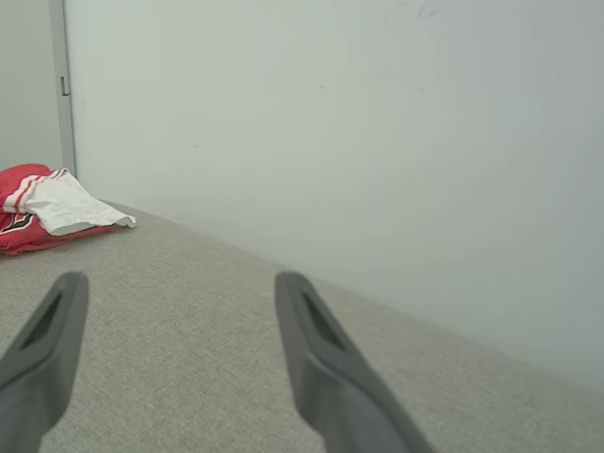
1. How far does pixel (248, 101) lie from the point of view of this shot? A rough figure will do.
69 centimetres
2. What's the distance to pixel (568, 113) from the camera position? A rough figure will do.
53 centimetres
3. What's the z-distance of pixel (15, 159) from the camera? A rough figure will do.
82 centimetres
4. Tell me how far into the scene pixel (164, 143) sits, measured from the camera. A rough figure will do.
79 centimetres
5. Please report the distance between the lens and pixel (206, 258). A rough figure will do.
48 centimetres
